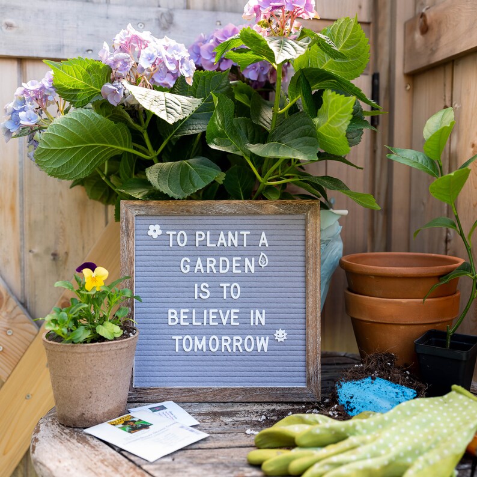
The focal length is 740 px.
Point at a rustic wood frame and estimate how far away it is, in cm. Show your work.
Pixel: (310, 295)
Edge pixels: (191, 202), (286, 400)
Size in the image = √((286 − 191)² + (400 − 202)²) = 220 px
Physical size ≈ 29.5 cm
Depth = focal length × physical size / size in the image = 740 × 29.5 / 220 = 99.2 cm
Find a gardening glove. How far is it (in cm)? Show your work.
Pixel: (288, 438)
Edge pixels: (249, 462), (372, 412)
Size in the image = √((372 − 249)² + (462 − 412)²) = 133 px
Physical size ≈ 14.7 cm
Depth = focal length × physical size / size in the image = 740 × 14.7 / 133 = 81.8 cm
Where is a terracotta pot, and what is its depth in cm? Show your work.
Pixel: (399, 274)
Edge pixels: (346, 273), (457, 278)
Size in the image = √((457 − 346)² + (278 − 273)²) = 111 px
Physical size ≈ 15.3 cm
Depth = focal length × physical size / size in the image = 740 × 15.3 / 111 = 102.0 cm
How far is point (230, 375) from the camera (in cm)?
98.7
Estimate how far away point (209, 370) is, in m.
0.989
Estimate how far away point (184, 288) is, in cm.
99.2
